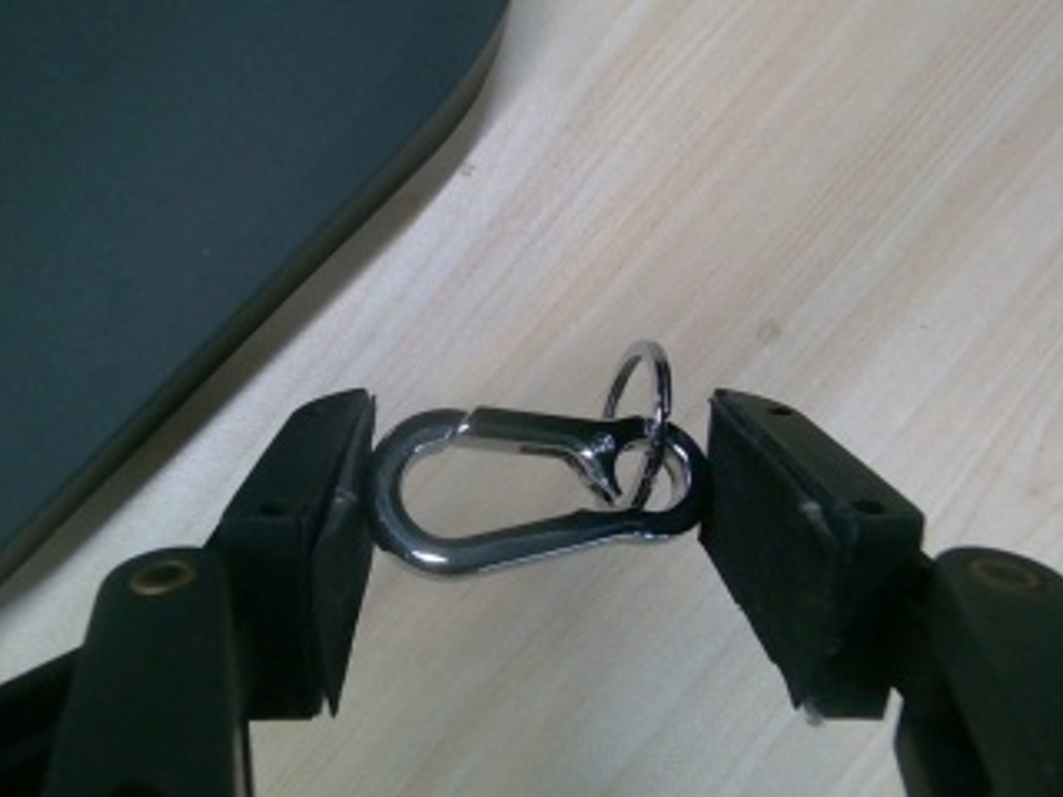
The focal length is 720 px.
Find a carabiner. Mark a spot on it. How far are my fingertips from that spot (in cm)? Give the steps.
Where the fingertips would meet: at (533, 446), depth ≈ 11.4 cm
Carabiner: at (576, 440), depth ≈ 9.6 cm
Ahead = object depth - fingertip depth = 9.6 - 11.4 = -1.8 cm
Right of the fingertips ≈ 0.4 cm
Down from the fingertips ≈ -0.2 cm
Distance = sqrt(ahead^2 + right^2 + down^2) = sqrt((-1.8)^2 + 0.4^2 + (-0.2)^2) = 1.9 cm
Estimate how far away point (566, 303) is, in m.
0.175
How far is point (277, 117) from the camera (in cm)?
16.8
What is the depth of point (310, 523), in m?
0.073
